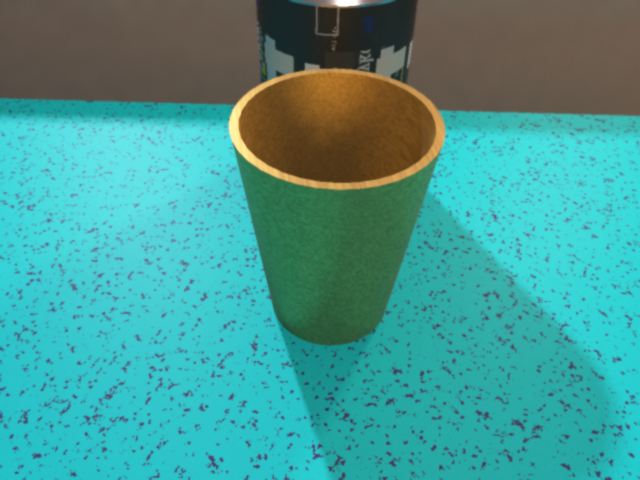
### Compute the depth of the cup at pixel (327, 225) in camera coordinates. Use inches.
The cup at pixel (327, 225) sits about 7 in away.

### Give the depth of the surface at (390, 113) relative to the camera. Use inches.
Around 9 in.

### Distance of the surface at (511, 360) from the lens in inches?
Its depth is about 10 in.

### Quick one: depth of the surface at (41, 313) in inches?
Depth: 10 in.

